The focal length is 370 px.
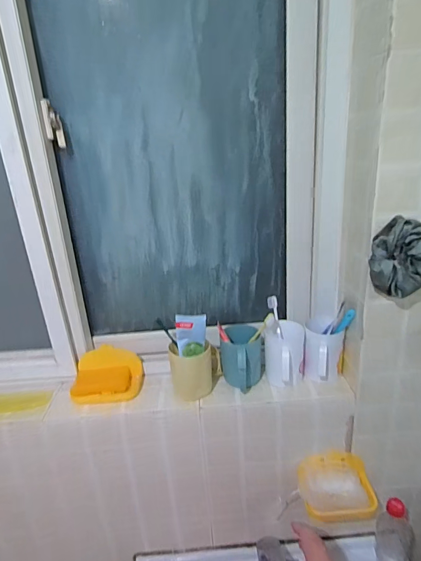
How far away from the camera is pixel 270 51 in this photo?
0.65 metres

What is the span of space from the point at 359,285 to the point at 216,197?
319mm

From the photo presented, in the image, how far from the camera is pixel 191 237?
76.6 centimetres

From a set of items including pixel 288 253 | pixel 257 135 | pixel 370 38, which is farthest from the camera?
pixel 288 253

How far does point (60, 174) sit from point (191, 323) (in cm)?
38.3

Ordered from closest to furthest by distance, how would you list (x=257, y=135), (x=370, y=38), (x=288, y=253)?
1. (x=370, y=38)
2. (x=257, y=135)
3. (x=288, y=253)

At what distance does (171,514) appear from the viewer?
0.77 meters

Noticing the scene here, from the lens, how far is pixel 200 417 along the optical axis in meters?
0.71

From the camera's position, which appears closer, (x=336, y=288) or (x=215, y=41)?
(x=215, y=41)

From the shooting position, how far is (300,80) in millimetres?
662

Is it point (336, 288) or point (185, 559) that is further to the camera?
point (185, 559)

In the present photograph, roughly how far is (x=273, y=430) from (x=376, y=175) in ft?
1.62

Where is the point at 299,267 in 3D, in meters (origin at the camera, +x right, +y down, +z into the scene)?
(0.190, -0.028, 0.783)

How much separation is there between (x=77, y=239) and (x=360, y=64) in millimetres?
595

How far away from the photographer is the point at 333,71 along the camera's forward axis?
1.990ft

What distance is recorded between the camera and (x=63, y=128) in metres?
0.68

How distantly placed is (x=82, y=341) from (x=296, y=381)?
45.2 centimetres

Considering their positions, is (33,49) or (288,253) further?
(288,253)

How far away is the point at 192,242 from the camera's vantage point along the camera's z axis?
76.9 cm

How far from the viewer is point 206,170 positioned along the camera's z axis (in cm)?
71.8

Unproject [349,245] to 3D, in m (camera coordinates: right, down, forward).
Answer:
(0.250, -0.063, 0.662)

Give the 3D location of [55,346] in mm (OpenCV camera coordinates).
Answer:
(-320, 136, 761)

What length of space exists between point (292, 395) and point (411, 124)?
0.50 metres
